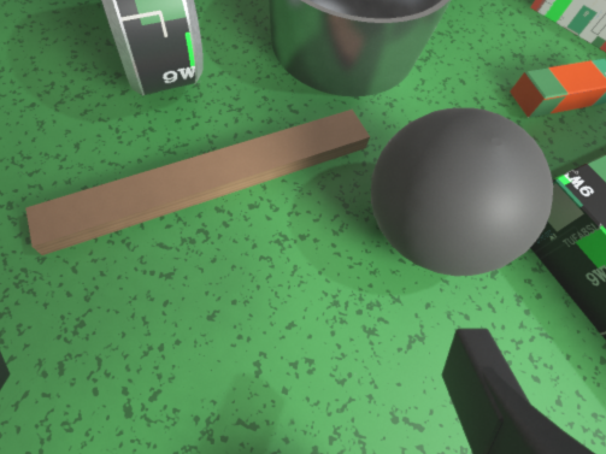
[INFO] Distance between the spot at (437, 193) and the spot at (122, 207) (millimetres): 128
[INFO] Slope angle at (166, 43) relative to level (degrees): 80
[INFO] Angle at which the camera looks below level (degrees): 64
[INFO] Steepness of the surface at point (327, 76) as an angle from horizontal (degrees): 85
